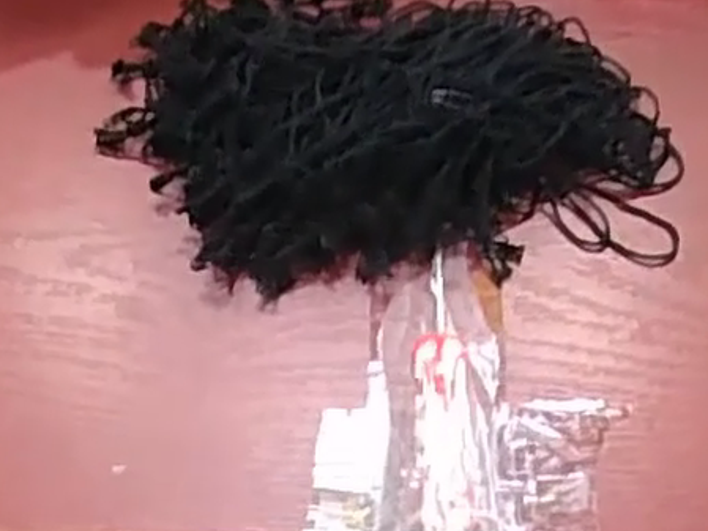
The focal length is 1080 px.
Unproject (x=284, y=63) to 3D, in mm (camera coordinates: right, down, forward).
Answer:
(-23, -68, 364)

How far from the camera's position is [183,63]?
384 mm

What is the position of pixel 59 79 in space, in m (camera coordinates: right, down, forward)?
(-0.111, -0.070, 0.408)

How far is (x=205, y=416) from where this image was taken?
1.052 ft

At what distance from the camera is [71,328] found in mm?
339

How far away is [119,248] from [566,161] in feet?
0.51

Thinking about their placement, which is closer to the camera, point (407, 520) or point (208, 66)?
point (407, 520)

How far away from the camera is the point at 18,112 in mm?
395

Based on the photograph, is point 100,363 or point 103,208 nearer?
point 100,363

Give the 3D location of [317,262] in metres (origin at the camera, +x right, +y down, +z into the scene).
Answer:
(-0.012, -0.001, 0.349)

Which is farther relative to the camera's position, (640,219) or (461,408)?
(640,219)

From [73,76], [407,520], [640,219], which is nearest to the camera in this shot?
[407,520]

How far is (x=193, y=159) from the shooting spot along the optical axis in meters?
0.36

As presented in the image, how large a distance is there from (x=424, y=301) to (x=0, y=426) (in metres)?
0.13

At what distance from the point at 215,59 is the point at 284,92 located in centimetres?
3.4

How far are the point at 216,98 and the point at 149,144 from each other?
3.4 centimetres

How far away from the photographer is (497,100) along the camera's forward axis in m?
0.36

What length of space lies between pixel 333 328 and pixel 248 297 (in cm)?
3.0

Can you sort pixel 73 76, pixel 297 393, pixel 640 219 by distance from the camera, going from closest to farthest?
pixel 297 393 → pixel 640 219 → pixel 73 76

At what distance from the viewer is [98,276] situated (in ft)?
1.15

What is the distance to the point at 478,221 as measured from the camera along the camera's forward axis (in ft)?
1.14

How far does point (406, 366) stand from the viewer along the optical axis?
0.32m

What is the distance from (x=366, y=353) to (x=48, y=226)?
11.9cm
